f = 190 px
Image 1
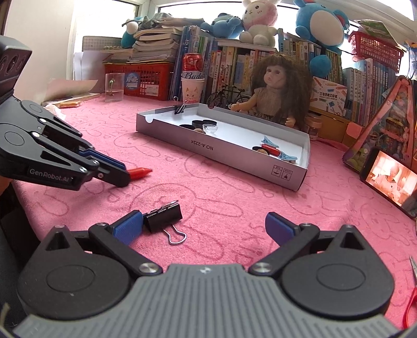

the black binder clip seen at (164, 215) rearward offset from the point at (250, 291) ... 11.3cm.
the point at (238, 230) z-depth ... 17.1cm.
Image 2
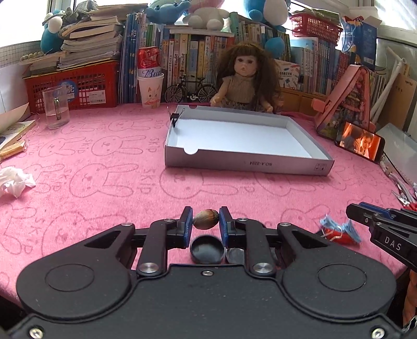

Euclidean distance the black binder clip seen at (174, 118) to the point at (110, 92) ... 30.4cm.
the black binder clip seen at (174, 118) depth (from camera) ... 38.1cm.
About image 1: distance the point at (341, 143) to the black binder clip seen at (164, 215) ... 57.4cm.
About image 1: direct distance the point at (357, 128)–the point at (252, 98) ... 31.0cm.
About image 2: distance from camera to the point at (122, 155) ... 31.3cm.
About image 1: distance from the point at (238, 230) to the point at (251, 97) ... 46.3cm.
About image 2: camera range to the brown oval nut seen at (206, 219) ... 14.7cm.
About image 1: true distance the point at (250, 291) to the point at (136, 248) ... 11.8cm.
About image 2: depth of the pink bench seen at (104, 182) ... 24.8cm.
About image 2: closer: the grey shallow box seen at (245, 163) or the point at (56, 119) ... The grey shallow box seen at (245, 163).
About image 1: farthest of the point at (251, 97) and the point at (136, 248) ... The point at (251, 97).
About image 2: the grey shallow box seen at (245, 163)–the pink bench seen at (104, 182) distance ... 21.2cm.
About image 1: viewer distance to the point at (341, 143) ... 49.2cm.
